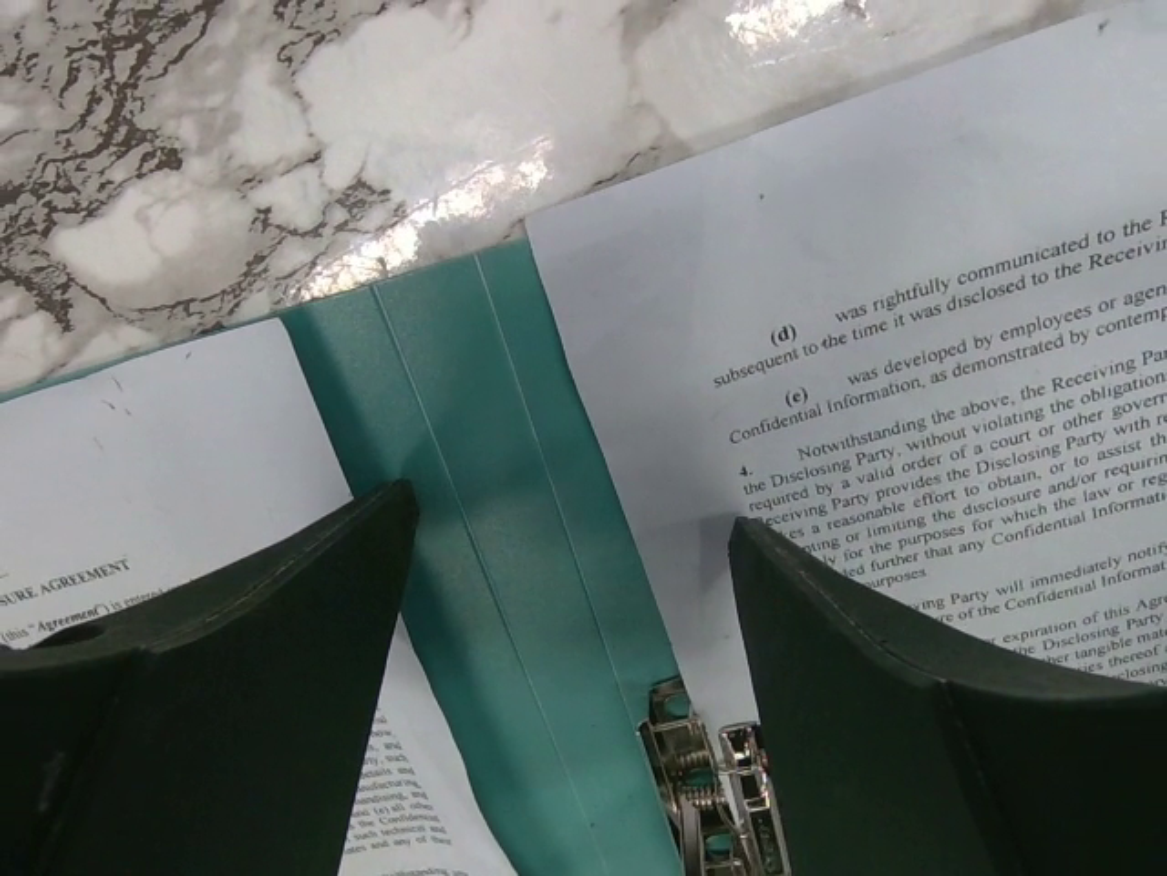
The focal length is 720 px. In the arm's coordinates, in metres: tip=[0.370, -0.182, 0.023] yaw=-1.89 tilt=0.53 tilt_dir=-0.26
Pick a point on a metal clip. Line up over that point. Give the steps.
Metal clip: at (715, 792)
Spot straight below the gripper: (559, 526)
Error right in the image ≈ 0.038 m
Error up in the image ≈ -0.074 m
Image right, in the arm's axes = (cos(yaw), sin(yaw)) = (cos(-1.89), sin(-1.89)) = (-0.314, -0.949)
Image up, in the arm's axes = (-sin(yaw), cos(yaw)) = (0.949, -0.314)
Move = error right * image right + error up * image up = 0.038 * (-0.314, -0.949) + (-0.074) * (0.949, -0.314) = (-0.082, -0.013) m
New position = tip + move = (0.370, -0.182) + (-0.082, -0.013) = (0.288, -0.195) m
Distance to move = sqrt((-0.082)^2 + (-0.013)^2) = 0.083 m
Lined up before the move (within 0.02 m)? 0.083 >= 0.02, so no
